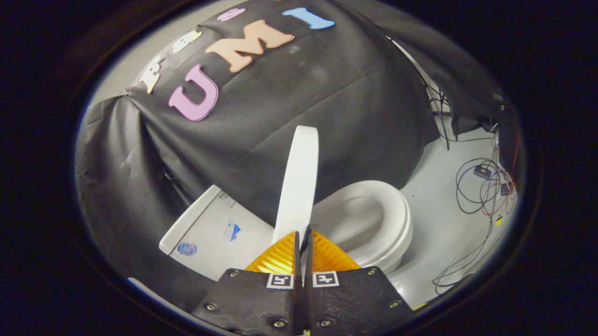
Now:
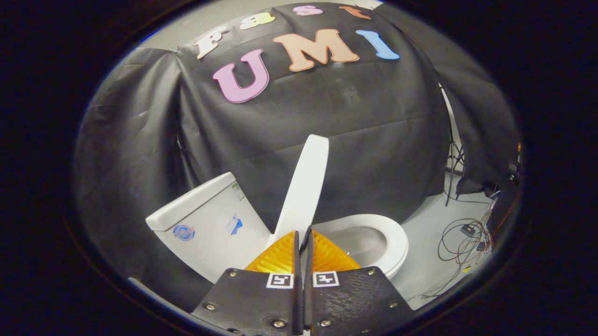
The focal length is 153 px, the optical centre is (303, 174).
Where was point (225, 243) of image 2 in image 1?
[228, 249]
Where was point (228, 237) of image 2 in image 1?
[228, 243]
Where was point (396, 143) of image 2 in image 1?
[365, 102]
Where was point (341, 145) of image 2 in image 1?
[309, 122]
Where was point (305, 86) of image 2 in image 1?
[253, 80]
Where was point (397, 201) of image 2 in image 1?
[393, 160]
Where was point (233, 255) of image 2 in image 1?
[238, 257]
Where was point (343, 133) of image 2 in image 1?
[306, 110]
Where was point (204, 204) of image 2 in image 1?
[197, 219]
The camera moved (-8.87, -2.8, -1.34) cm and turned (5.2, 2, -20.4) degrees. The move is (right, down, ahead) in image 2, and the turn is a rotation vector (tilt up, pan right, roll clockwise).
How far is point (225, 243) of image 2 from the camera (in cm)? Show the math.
Match in image 1: (228, 249)
Lens distortion: too large to triangulate
Depth by eye ≈ 32.8 cm
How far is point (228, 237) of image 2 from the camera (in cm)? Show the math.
Match in image 1: (228, 243)
Lens distortion: too large to triangulate
Depth by eye ≈ 34.7 cm
